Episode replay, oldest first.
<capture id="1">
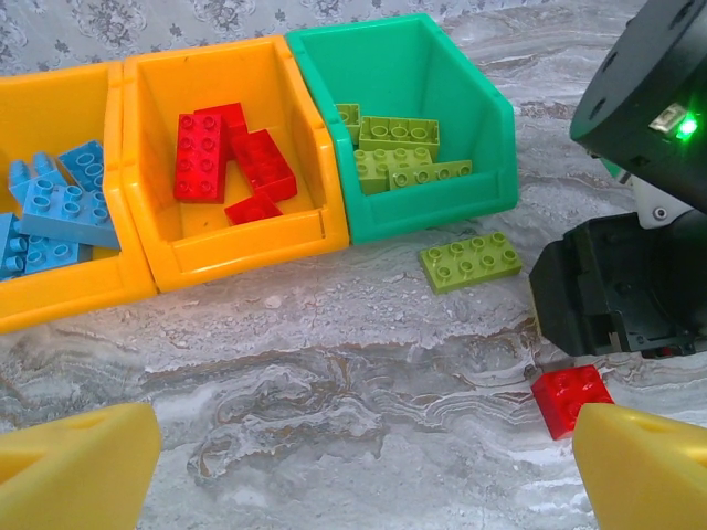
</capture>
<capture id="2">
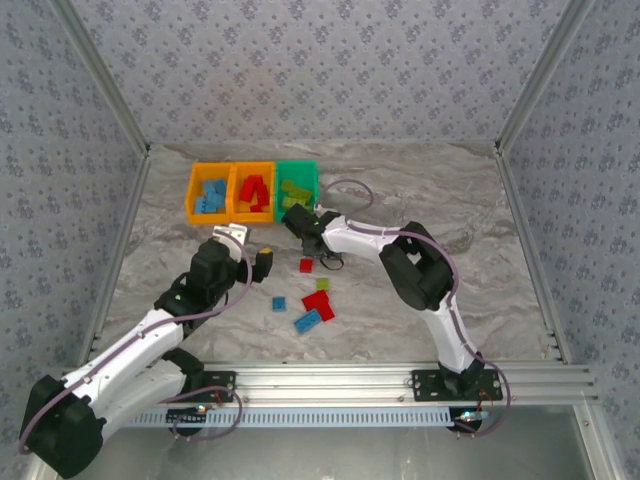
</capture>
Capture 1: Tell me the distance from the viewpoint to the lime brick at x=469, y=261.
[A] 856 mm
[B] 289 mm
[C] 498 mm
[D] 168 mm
B
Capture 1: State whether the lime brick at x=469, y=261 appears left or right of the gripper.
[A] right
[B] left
A
